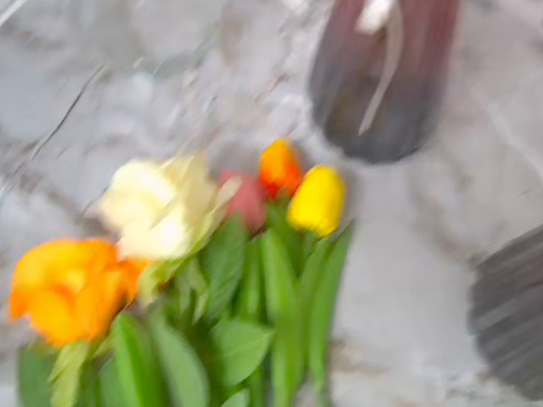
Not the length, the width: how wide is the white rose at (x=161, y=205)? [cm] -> 6.1 cm
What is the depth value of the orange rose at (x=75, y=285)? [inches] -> 11.6 in
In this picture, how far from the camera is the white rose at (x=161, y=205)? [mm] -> 286 mm
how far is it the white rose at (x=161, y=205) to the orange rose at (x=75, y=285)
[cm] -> 6.7 cm
